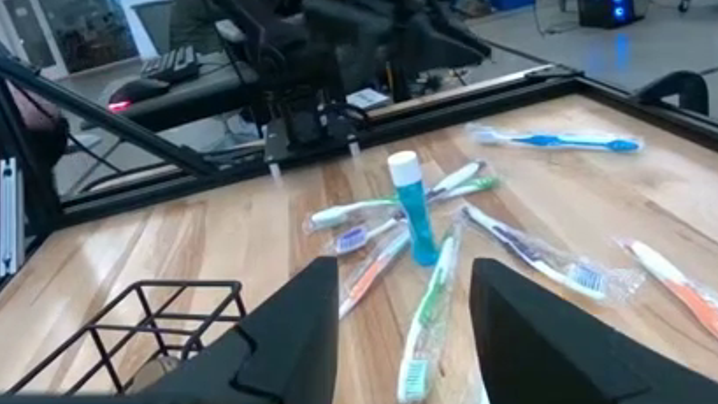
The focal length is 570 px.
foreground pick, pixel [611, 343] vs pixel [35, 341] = pixel [611, 343]
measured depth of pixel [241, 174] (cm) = 75.3
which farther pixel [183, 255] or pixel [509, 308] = pixel [183, 255]
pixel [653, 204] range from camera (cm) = 46.7
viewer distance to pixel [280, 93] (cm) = 72.2
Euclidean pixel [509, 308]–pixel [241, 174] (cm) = 69.5
